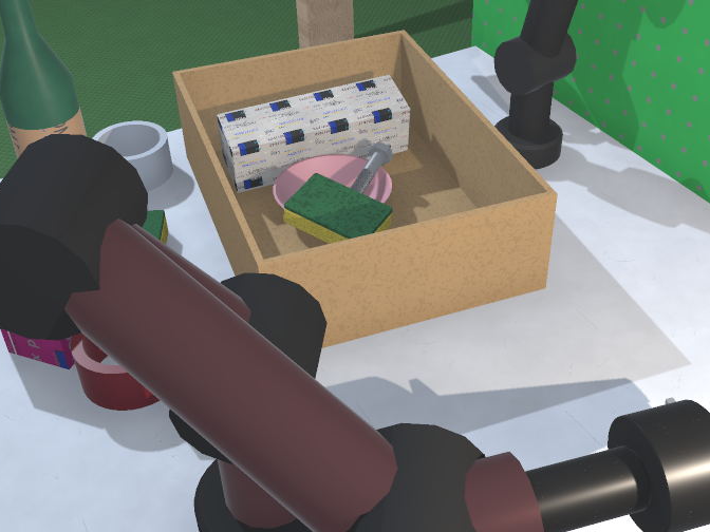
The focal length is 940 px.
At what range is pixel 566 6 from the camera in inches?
40.23

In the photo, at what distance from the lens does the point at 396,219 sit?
108.0cm

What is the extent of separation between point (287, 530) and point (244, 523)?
0.034 m

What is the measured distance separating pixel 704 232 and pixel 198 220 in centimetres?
57.8

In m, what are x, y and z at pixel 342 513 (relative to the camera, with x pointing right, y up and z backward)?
(-0.007, -0.141, -0.534)

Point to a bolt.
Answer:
(372, 166)

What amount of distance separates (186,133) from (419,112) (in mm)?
295

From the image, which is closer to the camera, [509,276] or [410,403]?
[410,403]

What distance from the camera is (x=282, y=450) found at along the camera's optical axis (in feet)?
1.771

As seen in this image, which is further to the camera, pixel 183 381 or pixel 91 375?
pixel 91 375

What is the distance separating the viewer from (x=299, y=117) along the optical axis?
1.116 meters

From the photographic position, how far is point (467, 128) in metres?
1.062

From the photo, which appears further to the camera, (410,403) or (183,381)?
(410,403)

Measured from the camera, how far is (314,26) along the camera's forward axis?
2897mm

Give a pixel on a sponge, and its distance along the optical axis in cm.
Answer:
[335, 211], 99.3 cm

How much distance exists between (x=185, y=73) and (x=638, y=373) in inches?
24.74

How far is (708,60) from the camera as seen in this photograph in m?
1.021

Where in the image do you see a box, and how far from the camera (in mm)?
(312,129), 1103 mm

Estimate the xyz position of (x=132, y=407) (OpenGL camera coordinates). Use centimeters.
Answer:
(-20.4, -13.1, -86.5)

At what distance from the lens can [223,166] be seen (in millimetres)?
1179
